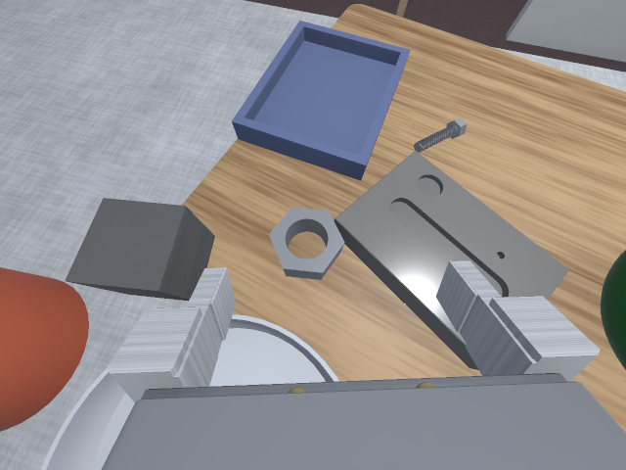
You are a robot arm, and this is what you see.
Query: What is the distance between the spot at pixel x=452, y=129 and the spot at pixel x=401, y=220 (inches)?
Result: 4
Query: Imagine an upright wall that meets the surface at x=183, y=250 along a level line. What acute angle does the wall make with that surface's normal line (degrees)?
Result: 90
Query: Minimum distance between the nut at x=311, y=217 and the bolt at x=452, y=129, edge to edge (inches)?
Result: 4
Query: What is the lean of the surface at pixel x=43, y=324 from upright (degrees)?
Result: 0
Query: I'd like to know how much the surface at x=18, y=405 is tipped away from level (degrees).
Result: 90
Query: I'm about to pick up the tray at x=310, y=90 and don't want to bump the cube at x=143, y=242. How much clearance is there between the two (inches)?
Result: 3
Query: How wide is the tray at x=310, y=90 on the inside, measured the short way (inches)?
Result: 3
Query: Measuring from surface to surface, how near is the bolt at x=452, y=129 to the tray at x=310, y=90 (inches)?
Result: 1
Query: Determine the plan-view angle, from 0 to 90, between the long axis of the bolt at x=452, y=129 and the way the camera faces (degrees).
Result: 58
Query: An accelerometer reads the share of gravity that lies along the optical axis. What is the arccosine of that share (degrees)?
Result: 21
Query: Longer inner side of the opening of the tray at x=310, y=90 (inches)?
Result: 4
